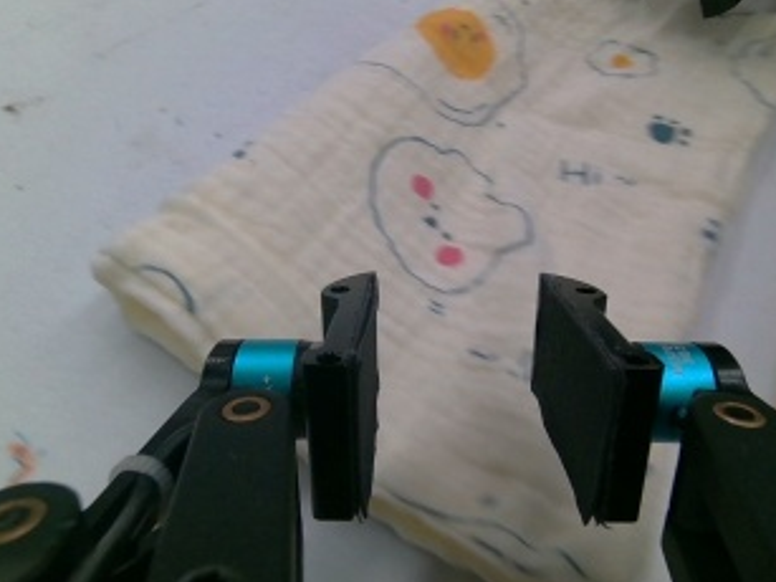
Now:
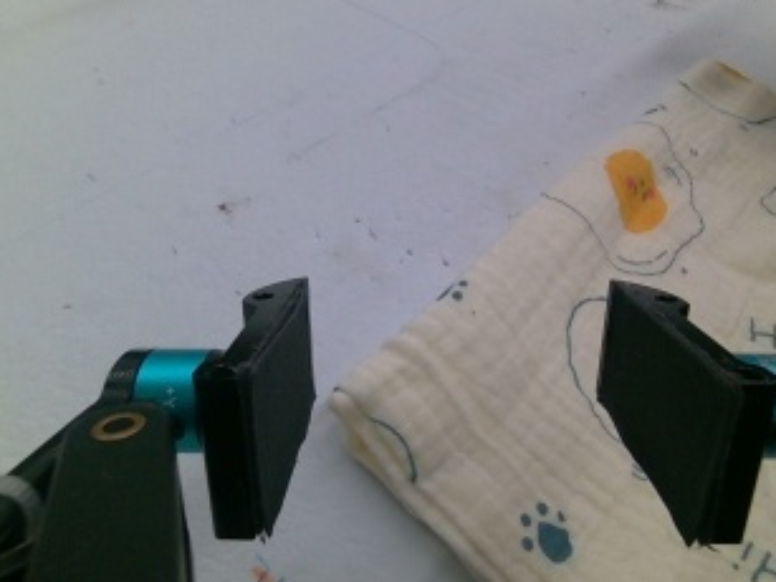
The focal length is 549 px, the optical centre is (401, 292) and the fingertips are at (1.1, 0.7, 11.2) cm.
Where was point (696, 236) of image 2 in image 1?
[517, 93]
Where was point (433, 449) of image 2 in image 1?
[212, 276]
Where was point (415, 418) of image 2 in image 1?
[186, 254]
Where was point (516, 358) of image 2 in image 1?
[308, 199]
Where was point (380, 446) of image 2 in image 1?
[144, 288]
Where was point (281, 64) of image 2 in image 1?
out of view
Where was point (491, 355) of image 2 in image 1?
[275, 196]
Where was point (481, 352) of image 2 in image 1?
[263, 195]
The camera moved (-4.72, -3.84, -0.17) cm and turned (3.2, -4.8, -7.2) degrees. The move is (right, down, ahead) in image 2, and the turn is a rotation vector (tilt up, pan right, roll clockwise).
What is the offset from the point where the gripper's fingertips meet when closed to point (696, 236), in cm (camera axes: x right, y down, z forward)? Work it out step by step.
Same point in image 1: (517, 93)
Lens distortion: small
Corrected for the turn = (517, 93) rotated by (-3.2, 4.8, 7.2) degrees = (586, 142)
Parallax in x = 586 - 696 = -110 px
Pixels from centre = 586 - 401 = 185 px
Depth = (focal length * move right - pixels from centre * move ahead) / parallax = (549 * (-4.72) - 185 * (-0.17)) / (-110) = (-2591.28 - (-31.45)) / (-110) = -2559.83 / (-110) = 23.3 cm
Right of the camera = (x - centre x) * depth / focal length = (696 - 401) * 23.3 / 549 = 12.5 cm
Down from the camera = (y - centre y) * depth / focal length = (236 - 292) * 23.3 / 549 = -2.4 cm
From the fingertips = (right, down, depth) - fingertips = (12.5, -2.4, 23.3) - (1.1, 0.7, 11.2) = (11.4, -3.1, 12.1) cm
Between the fingers? no
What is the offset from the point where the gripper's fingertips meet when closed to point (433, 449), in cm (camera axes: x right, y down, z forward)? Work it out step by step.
Same point in image 1: (212, 276)
Lens distortion: small
Corrected for the turn = (212, 276) rotated by (-3.2, 4.8, 7.2) degrees = (264, 287)
Parallax in x = 264 - 433 = -169 px
Pixels from centre = 264 - 401 = -137 px
Depth = (focal length * move right - pixels from centre * move ahead) / parallax = (549 * (-4.72) - (-137) * (-0.17)) / (-169) = (-2591.28 - 23.29) / (-169) = -2614.57 / (-169) = 15.5 cm
Right of the camera = (x - centre x) * depth / focal length = (433 - 401) * 15.5 / 549 = 0.9 cm
Down from the camera = (y - centre y) * depth / focal length = (449 - 292) * 15.5 / 549 = 4.4 cm
From the fingertips = (right, down, depth) - fingertips = (0.9, 4.4, 15.5) - (1.1, 0.7, 11.2) = (-0.2, 3.7, 4.3) cm
Between the fingers? no
